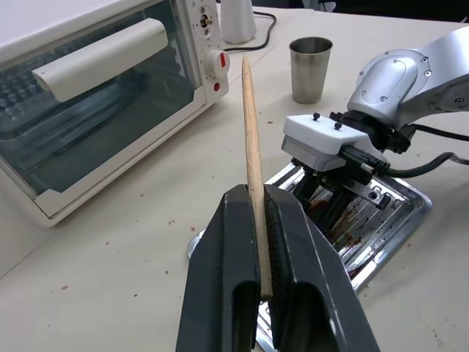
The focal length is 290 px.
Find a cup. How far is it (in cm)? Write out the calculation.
Position in the image: (311, 73)
Edge pixels: (311, 37), (311, 103)
Size in pixels = 103 - 37 = 66 px
Actual size ≈ 9.9 cm
Depth = focal length · actual size / size in pixels = 290 · 9.9 / 66 = 43.5 cm
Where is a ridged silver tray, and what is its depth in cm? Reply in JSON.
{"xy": [368, 234], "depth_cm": 27.7}
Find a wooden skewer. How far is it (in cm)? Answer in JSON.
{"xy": [253, 149], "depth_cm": 10.8}
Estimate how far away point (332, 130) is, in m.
0.228
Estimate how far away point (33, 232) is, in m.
0.352
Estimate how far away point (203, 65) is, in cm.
38.7
